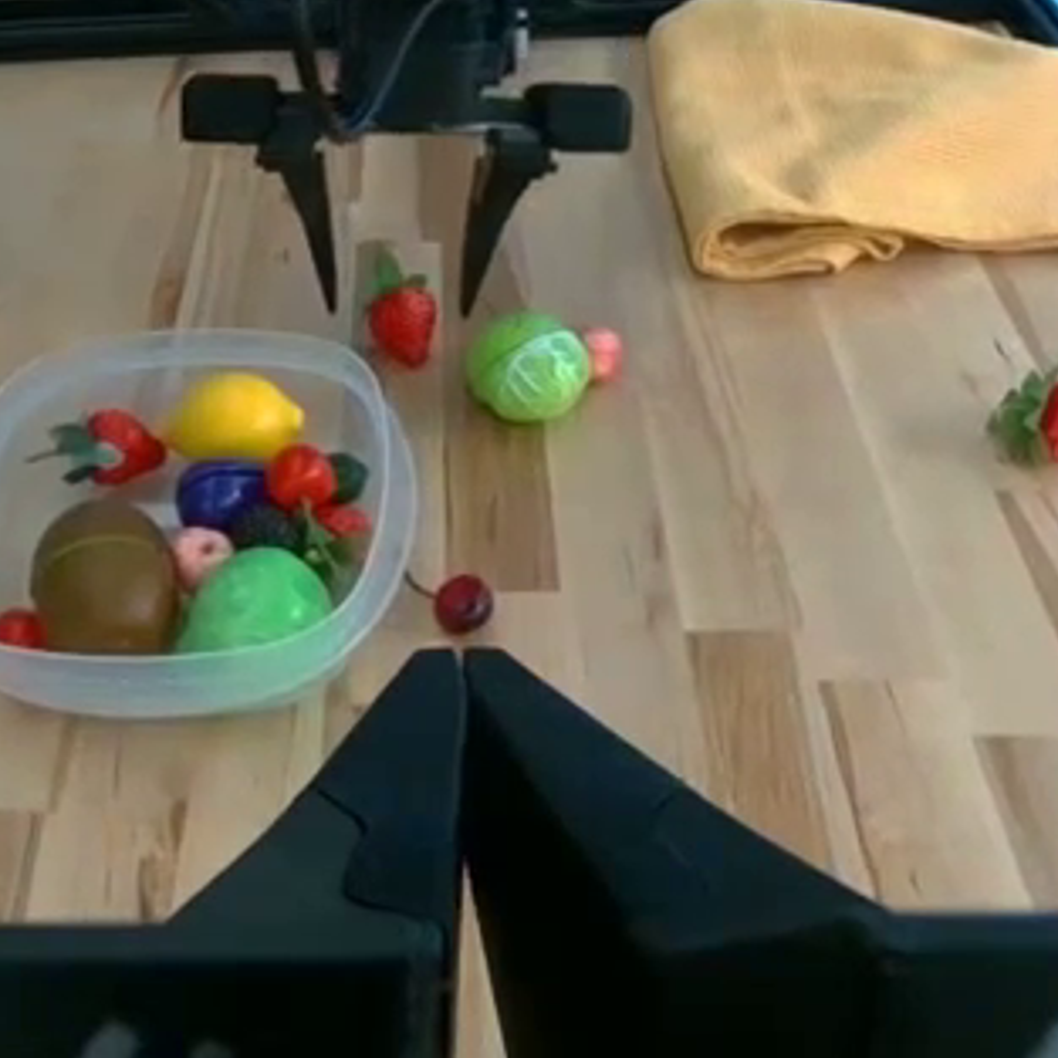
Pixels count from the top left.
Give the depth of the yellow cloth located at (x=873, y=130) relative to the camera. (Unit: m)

The yellow cloth located at (x=873, y=130) sits about 0.548 m away.

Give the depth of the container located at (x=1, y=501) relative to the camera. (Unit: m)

The container located at (x=1, y=501) sits about 0.463 m away.

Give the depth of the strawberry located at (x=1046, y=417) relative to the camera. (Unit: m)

The strawberry located at (x=1046, y=417) sits about 0.434 m away.

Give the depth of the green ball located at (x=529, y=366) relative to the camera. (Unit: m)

The green ball located at (x=529, y=366) sits about 0.451 m away.

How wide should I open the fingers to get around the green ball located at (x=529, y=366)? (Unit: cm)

About 5.0 cm across.

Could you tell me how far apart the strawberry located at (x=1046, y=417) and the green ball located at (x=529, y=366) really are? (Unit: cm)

~20.6 cm

